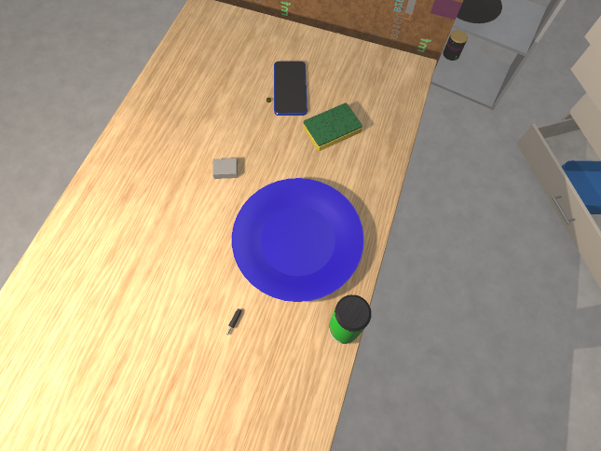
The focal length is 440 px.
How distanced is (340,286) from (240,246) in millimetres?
192

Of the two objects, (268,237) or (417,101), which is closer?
(268,237)

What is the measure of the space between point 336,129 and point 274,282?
33.9 centimetres

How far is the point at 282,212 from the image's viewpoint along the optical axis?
2.734 feet

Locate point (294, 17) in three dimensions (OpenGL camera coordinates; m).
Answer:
(-0.015, 0.539, -1.113)

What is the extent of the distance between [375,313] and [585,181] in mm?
987

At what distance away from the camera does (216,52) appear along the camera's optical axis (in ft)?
3.248

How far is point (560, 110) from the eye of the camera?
1.810 metres

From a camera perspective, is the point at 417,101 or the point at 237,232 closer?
the point at 237,232

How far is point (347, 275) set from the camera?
0.769 m

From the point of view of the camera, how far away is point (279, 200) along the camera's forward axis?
837 millimetres

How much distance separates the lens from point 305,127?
35.26 inches

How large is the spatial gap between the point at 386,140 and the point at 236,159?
313mm

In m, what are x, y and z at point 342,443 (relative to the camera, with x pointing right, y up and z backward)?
(0.125, -0.649, -1.326)

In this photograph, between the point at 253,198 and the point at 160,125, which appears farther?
the point at 160,125

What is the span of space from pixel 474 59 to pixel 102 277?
1.783m

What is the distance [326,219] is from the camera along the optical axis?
82.9 cm

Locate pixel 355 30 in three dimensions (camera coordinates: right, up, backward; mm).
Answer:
(139, 493, -1086)

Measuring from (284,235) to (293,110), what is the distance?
28.3 cm

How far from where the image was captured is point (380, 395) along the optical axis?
1.377 metres

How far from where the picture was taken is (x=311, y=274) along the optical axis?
787mm
